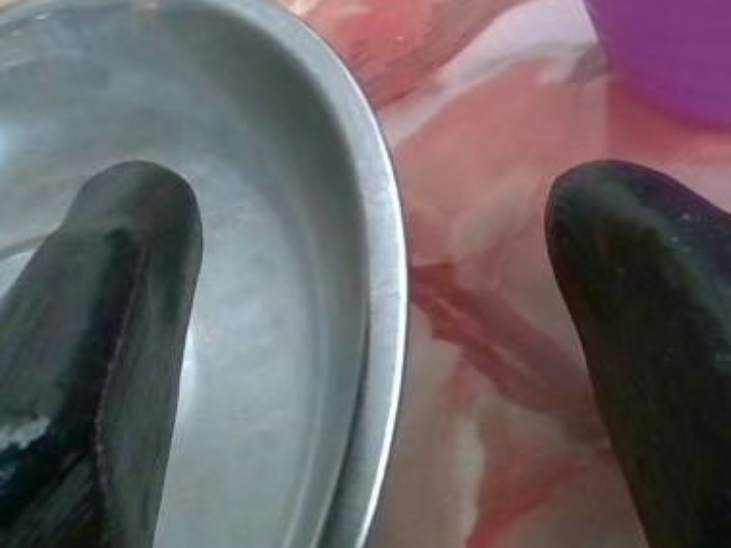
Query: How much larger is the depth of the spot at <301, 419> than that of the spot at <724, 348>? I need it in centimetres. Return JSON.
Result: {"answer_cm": 6.4}
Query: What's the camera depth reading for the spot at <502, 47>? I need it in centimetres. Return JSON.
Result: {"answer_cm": 15.6}
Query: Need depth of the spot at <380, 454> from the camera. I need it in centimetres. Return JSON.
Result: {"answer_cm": 9.4}
